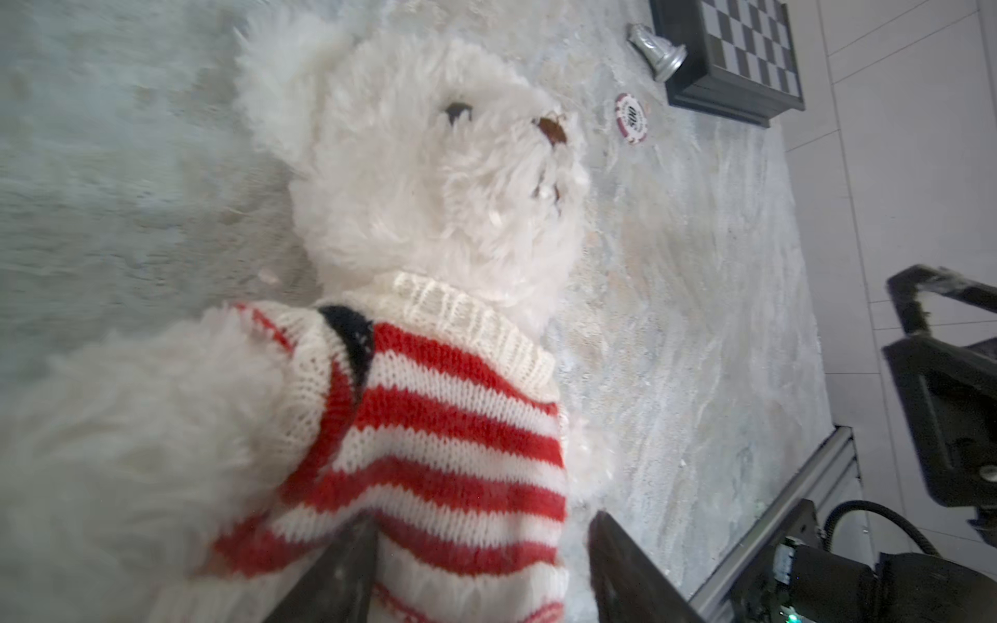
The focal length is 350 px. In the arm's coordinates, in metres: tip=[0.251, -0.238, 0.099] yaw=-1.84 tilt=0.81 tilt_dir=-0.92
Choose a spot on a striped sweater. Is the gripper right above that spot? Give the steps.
Striped sweater: at (420, 420)
Going straight down, the gripper lands at: (478, 533)
Gap right in the image ≈ -0.015 m
Gap up in the image ≈ 0.028 m
Image right, in the arm's axes = (cos(yaw), sin(yaw)) = (cos(-1.84), sin(-1.84)) = (-0.266, -0.964)
Image up, in the arm's axes = (-sin(yaw), cos(yaw)) = (0.964, -0.266)
Move = gap right × image right + gap up × image up = -0.015 × (-0.266, -0.964) + 0.028 × (0.964, -0.266) = (0.031, 0.007) m
Goal = tip + move = (0.251, -0.238) + (0.031, 0.007) = (0.282, -0.231) m
Length of the move = √(0.031² + 0.007²) = 0.032 m
Lined up (within 0.02 m)? 0.032 ≥ 0.02, so no
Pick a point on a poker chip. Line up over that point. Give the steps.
Poker chip: at (631, 120)
Going straight down, the gripper lands at: (478, 533)
Gap right in the image ≈ 0.207 m
Gap up in the image ≈ 0.252 m
Image right, in the arm's axes = (cos(yaw), sin(yaw)) = (cos(-1.84), sin(-1.84)) = (-0.266, -0.964)
Image up, in the arm's axes = (-sin(yaw), cos(yaw)) = (0.964, -0.266)
Move = gap right × image right + gap up × image up = 0.207 × (-0.266, -0.964) + 0.252 × (0.964, -0.266) = (0.188, -0.267) m
Goal = tip + move = (0.251, -0.238) + (0.188, -0.267) = (0.439, -0.505) m
Length of the move = √(0.188² + (-0.267)²) = 0.327 m
Lined up before moving (within 0.02 m)? 0.327 ≥ 0.02, so no
